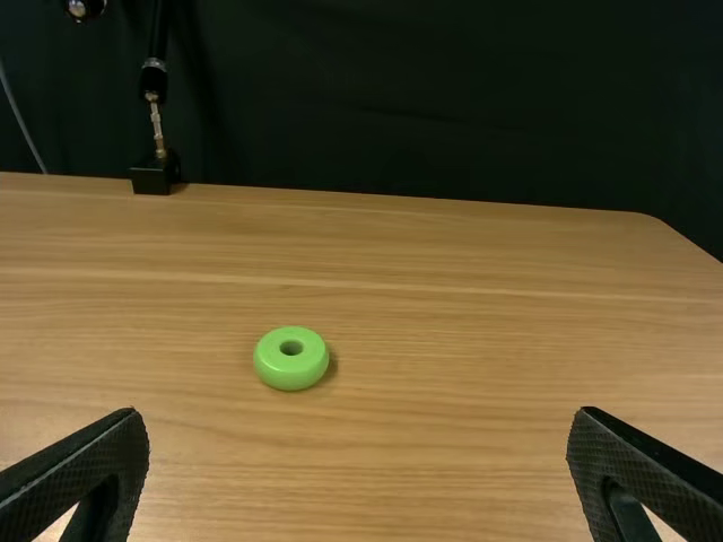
Looking through the camera, the surface at 147,323 is about 35 centimeters away.
The z-distance from the camera to the surface at 450,124 is 65 centimeters.
The surface at 433,116 sits 65 centimeters from the camera.
The z-distance from the camera to the surface at 128,361 is 32 centimeters.
As for the surface at 468,369 and the surface at 302,78, the farther away is the surface at 302,78.
